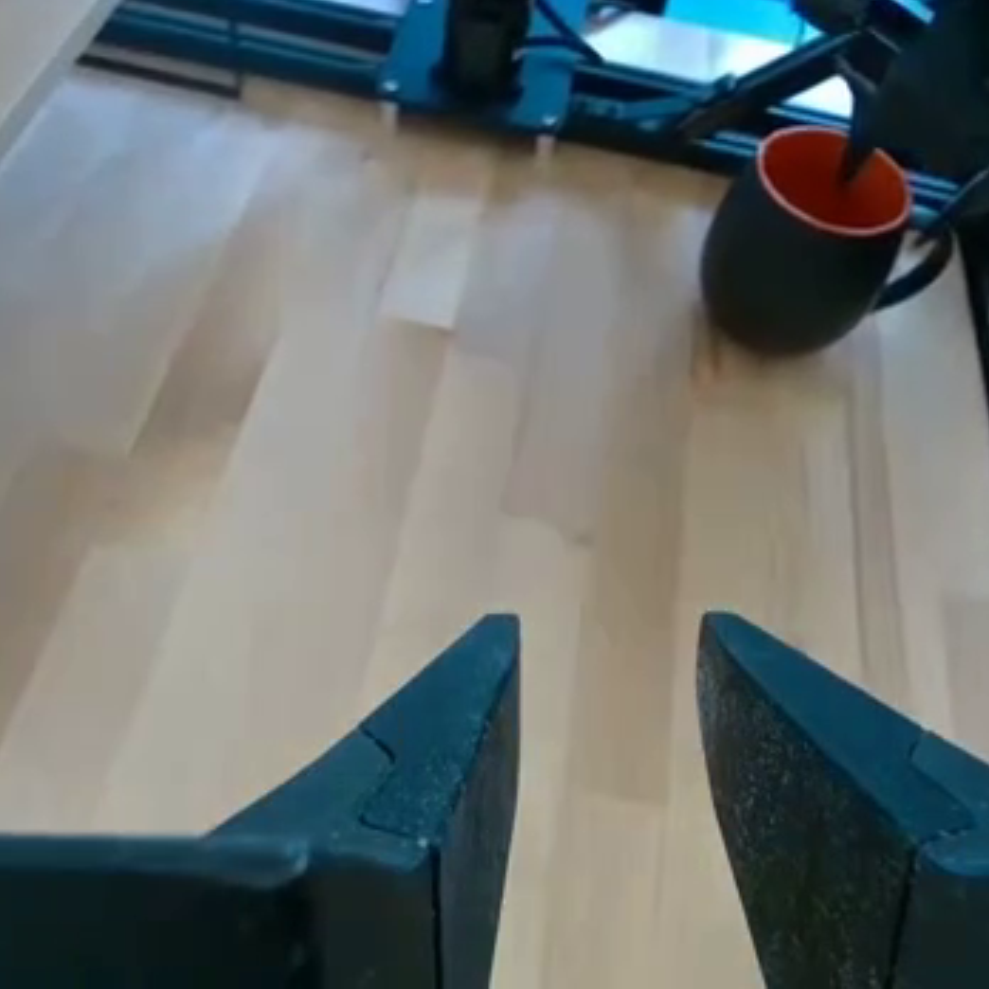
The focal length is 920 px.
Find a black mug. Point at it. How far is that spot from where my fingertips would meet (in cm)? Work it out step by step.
Where the fingertips would meet: at (604, 647), depth ≈ 11.0 cm
Black mug: at (805, 234), depth ≈ 46.9 cm
Forward = object depth − fingertip depth = 46.9 − 11.0 = 35.9 cm
Right of the fingertips ≈ 13.6 cm
Down from the fingertips ≈ -14.8 cm
Distance = √(forward² + right² + down²) = √(35.9² + 13.6² + (-14.8)²) = 41.1 cm
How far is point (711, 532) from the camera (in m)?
0.48
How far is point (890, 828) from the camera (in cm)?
6.1
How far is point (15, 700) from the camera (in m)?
0.39
